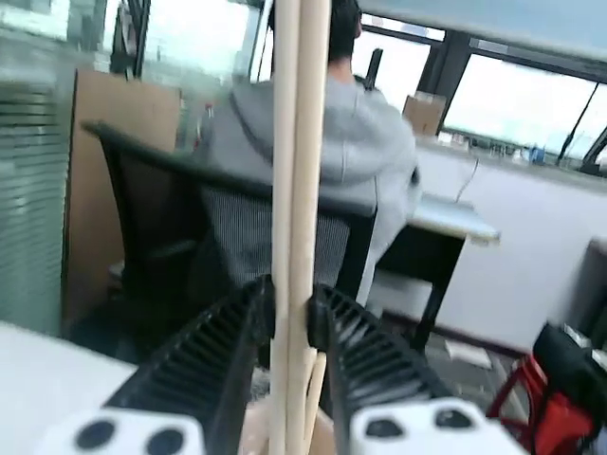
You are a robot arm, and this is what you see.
Q1. I need to know if pixel [14, 274] is closer than 2 m to the camera.
A1. Yes.

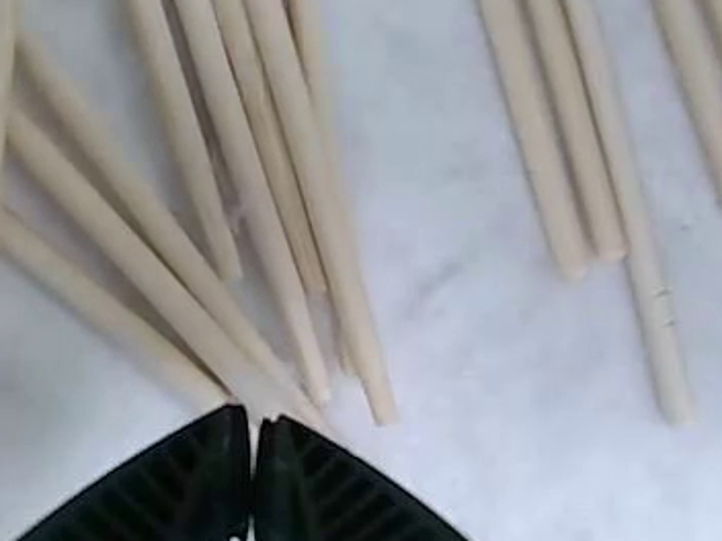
Q2. I need to know if pixel [337, 453] is closer than 0.2 m to the camera.
A2. Yes.

